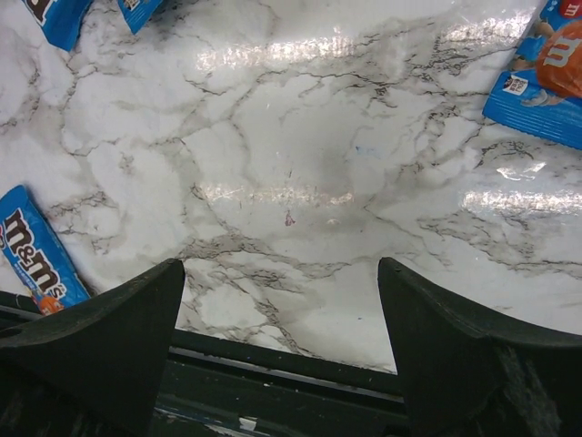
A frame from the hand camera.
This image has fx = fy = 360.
In camera coordinates, the surface at (138, 350) has a depth of 0.106 m.
Of the surface at (452, 113) and the surface at (255, 118), the one with the larger depth is the surface at (255, 118).
The distance between the lens and the surface at (177, 57) is 0.221 m.
